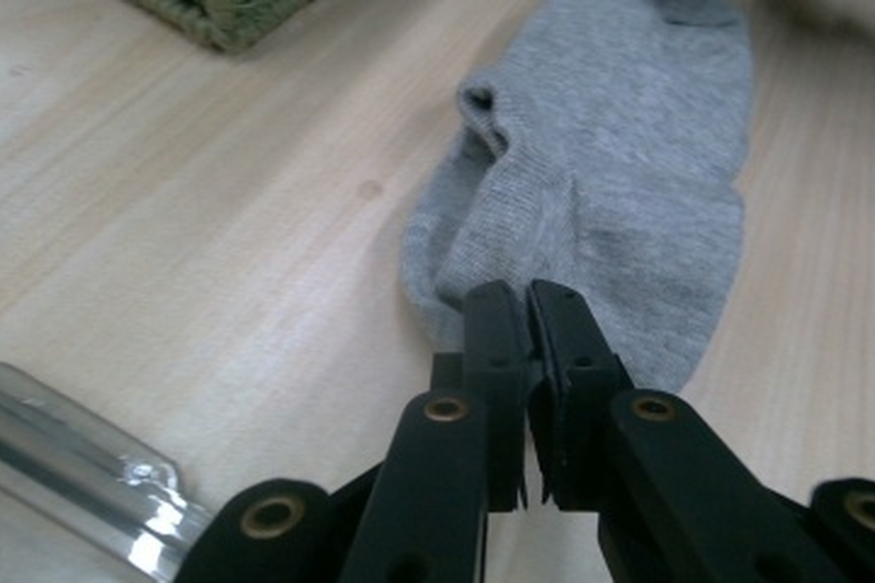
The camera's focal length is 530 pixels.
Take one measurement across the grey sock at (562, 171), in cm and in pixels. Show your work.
Real span ≈ 7.7 cm
Endpoints: (450, 151), (740, 204)
Apparent span = √((740 − 450)² + (204 − 151)²) = 295 px
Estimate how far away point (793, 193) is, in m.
0.176
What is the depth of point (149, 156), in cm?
12.0
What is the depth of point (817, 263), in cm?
16.4
